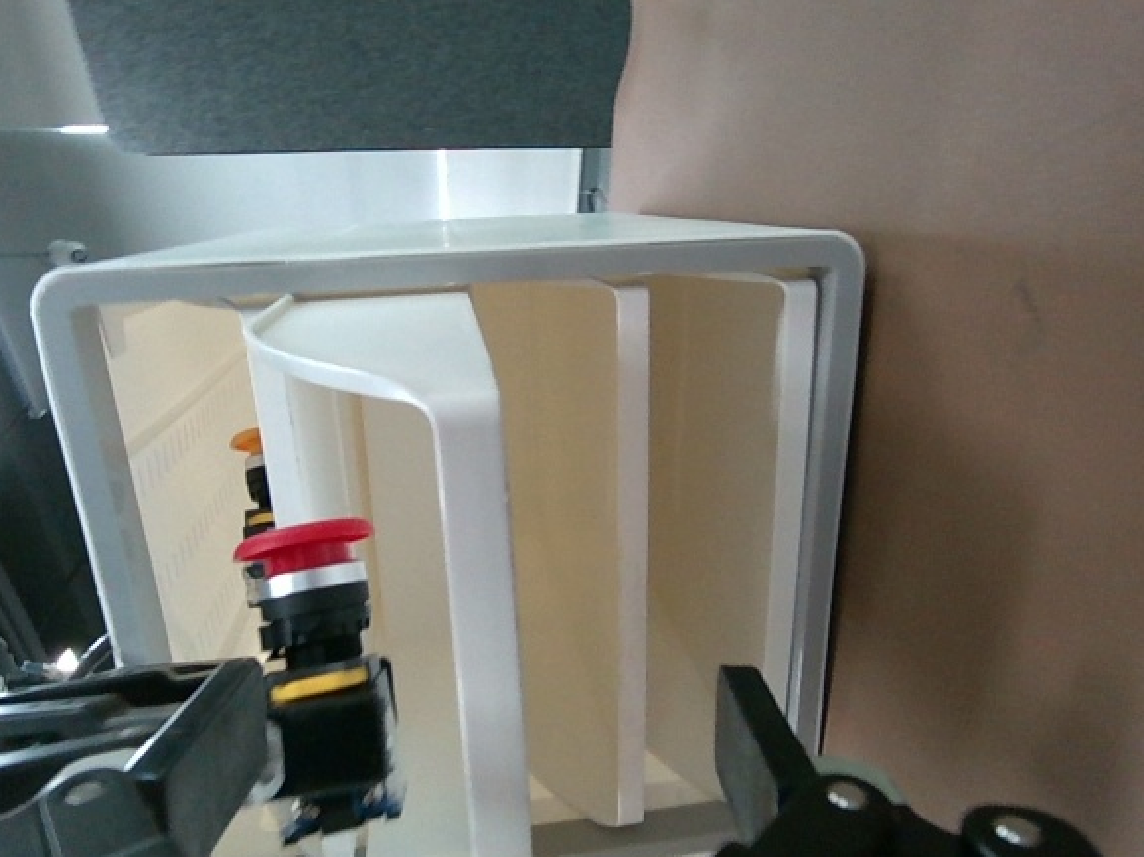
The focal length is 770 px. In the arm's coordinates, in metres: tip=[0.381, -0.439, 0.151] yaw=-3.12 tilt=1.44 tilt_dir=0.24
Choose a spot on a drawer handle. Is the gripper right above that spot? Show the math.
Drawer handle: at (461, 526)
Going straight down, the gripper lands at: (1137, 636)
Gap right in the image ≈ -0.038 m
Gap up in the image ≈ 0.025 m
Image right, in the arm's axes = (cos(yaw), sin(yaw)) = (cos(-3.12), sin(-3.12)) = (-1.000, -0.022)
Image up, in the arm's axes = (-sin(yaw), cos(yaw)) = (0.022, -1.000)
Move = gap right × image right + gap up × image up = -0.038 × (-1.000, -0.022) + 0.025 × (0.022, -1.000) = (0.039, -0.024) m
New position = tip + move = (0.381, -0.439) + (0.039, -0.024) = (0.420, -0.463) m
Distance to move = √(0.039² + (-0.024)²) = 0.046 m
Lined up (within 0.02 m)? 0.046 ≥ 0.02, so no
